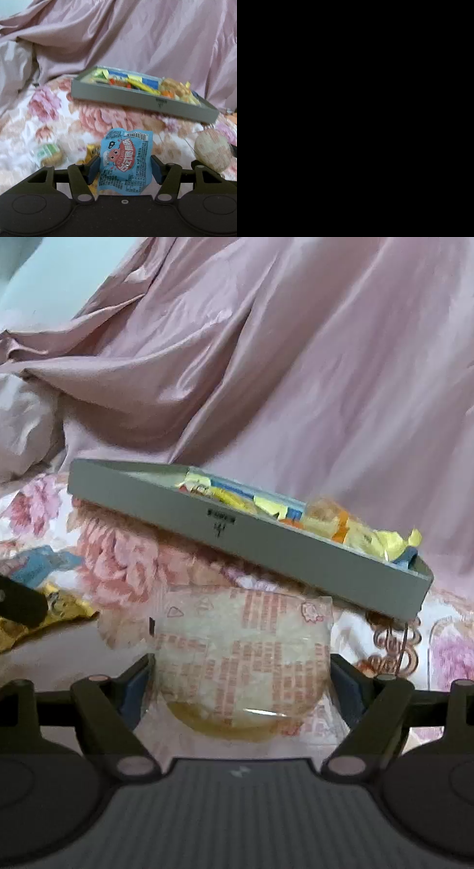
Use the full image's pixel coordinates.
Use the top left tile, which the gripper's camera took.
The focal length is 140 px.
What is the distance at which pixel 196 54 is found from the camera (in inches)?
19.66

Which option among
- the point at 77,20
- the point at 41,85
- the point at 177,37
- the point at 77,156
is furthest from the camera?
the point at 177,37

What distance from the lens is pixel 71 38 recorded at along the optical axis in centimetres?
34.2

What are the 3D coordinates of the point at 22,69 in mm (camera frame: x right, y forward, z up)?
(-266, 290, 138)

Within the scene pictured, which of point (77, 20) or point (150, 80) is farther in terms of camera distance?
point (150, 80)

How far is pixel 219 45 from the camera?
1.616 feet

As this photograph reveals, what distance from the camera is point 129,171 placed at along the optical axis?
0.427ft

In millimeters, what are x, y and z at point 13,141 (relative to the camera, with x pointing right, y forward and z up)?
(-223, 224, -45)

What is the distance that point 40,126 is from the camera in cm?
27.0

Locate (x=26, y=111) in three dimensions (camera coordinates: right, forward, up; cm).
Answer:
(-23.5, 29.2, 2.2)

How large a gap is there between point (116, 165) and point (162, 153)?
168 mm

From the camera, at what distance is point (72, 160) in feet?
0.732

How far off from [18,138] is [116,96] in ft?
0.753

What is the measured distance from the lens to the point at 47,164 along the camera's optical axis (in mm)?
187

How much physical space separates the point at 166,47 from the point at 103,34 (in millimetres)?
255

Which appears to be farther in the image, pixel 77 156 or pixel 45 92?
pixel 45 92

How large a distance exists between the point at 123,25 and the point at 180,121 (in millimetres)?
469

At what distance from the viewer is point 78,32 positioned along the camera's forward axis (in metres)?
0.344

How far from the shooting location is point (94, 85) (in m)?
0.248

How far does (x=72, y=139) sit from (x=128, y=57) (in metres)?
0.426

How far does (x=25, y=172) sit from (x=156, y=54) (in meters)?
0.574

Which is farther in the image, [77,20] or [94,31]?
[94,31]

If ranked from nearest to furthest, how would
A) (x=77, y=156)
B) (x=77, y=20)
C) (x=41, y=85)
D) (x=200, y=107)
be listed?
(x=77, y=156), (x=200, y=107), (x=77, y=20), (x=41, y=85)
